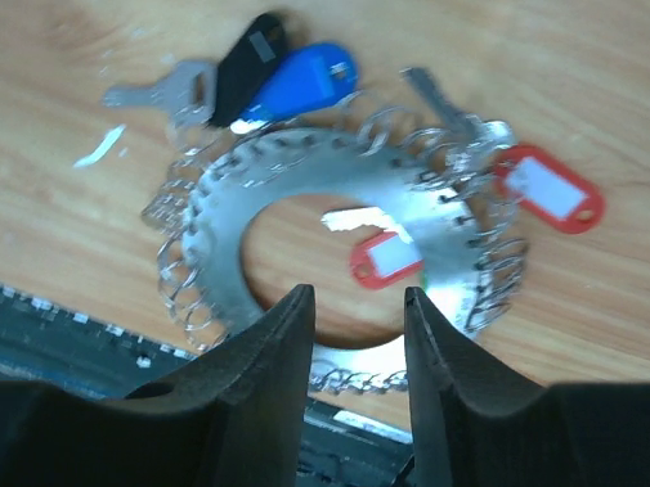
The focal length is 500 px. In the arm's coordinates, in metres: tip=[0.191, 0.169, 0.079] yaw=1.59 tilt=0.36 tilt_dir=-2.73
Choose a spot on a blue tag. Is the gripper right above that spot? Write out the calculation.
Blue tag: pixel (315, 76)
Spot straight below the gripper: (383, 209)
Gap right in the picture ≈ -0.025 m
Gap up in the picture ≈ 0.049 m
Picture right, in the arm's axes = (cos(yaw), sin(yaw)) = (cos(1.59), sin(1.59)) = (-0.019, 1.000)
Picture up, in the arm's axes = (-sin(yaw), cos(yaw)) = (-1.000, -0.019)
Move = gap right * picture right + gap up * picture up = -0.025 * (-0.019, 1.000) + 0.049 * (-1.000, -0.019) = (-0.049, -0.026) m
Target = tip + move = (0.191, 0.169) + (-0.049, -0.026) = (0.142, 0.143) m
Distance to move = sqrt((-0.049)^2 + (-0.026)^2) = 0.055 m
Lined up (within 0.02 m)? 0.055 >= 0.02, so no
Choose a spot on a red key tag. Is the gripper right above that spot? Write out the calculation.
Red key tag: pixel (545, 185)
Spot straight below the gripper: (383, 209)
Gap right in the picture ≈ 0.061 m
Gap up in the picture ≈ 0.011 m
Picture right, in the arm's axes = (cos(yaw), sin(yaw)) = (cos(1.59), sin(1.59)) = (-0.019, 1.000)
Picture up, in the arm's axes = (-sin(yaw), cos(yaw)) = (-1.000, -0.019)
Move = gap right * picture right + gap up * picture up = 0.061 * (-0.019, 1.000) + 0.011 * (-1.000, -0.019) = (-0.012, 0.061) m
Target = tip + move = (0.191, 0.169) + (-0.012, 0.061) = (0.179, 0.230) m
Distance to move = sqrt((-0.012)^2 + 0.061^2) = 0.062 m
Lined up (within 0.02 m)? 0.062 >= 0.02, so no
